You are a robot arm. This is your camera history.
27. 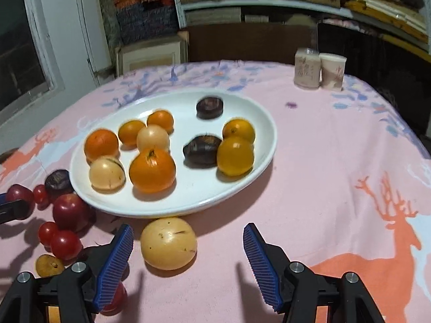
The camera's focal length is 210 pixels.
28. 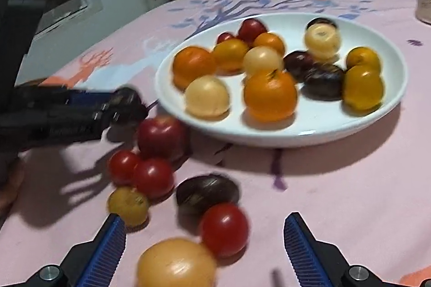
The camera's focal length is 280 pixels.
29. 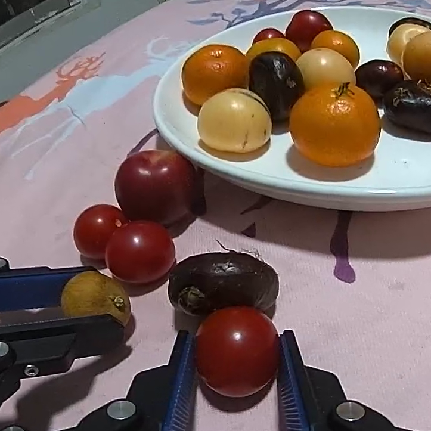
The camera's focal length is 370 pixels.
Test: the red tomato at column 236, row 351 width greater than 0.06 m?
no
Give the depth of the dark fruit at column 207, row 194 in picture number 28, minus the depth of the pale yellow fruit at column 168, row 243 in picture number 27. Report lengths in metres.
0.024 m
